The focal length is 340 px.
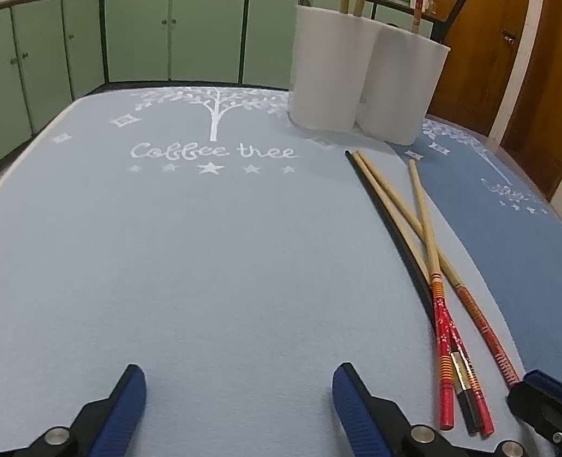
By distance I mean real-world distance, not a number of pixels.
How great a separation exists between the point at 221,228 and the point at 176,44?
2.131 meters

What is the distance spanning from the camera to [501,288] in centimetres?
19.3

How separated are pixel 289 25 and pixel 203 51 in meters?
0.562

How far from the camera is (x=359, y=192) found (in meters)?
0.245

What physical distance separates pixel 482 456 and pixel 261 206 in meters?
0.179

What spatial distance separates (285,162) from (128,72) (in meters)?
2.234

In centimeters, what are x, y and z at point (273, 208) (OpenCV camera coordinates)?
(-0.5, -1.3, 21.2)

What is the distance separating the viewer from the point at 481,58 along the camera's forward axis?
7.088 ft

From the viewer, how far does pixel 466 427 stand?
116mm

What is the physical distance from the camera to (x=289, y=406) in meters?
0.116

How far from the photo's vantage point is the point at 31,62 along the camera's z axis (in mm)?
1135

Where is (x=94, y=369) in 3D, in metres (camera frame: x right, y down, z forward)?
(-0.076, 0.056, 0.112)

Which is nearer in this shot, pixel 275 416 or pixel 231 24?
pixel 275 416

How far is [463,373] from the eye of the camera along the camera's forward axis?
133 millimetres

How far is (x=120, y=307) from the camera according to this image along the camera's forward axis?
137mm

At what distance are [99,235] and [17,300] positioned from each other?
61 millimetres

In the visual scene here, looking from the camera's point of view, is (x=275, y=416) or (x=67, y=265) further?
(x=67, y=265)

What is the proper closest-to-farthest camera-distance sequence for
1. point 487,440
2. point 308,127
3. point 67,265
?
point 487,440 → point 67,265 → point 308,127

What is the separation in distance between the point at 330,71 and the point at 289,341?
25.0 cm

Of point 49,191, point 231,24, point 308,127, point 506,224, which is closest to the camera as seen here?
point 49,191

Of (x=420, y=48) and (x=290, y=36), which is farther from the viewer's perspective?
(x=290, y=36)

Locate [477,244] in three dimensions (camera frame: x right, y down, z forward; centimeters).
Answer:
(15.2, 0.6, 22.7)

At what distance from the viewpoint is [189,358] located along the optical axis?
0.411 feet
